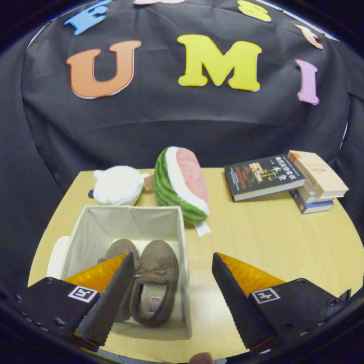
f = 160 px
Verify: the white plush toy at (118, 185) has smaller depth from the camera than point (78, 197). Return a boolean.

True

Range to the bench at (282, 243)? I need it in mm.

Around 357 mm.

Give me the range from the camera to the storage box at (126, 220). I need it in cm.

Around 30.3 cm.

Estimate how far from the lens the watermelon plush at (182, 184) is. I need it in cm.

Around 39.6 cm.

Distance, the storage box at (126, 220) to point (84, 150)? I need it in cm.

Around 58.7 cm.

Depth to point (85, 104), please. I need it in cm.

Around 54.7 cm.

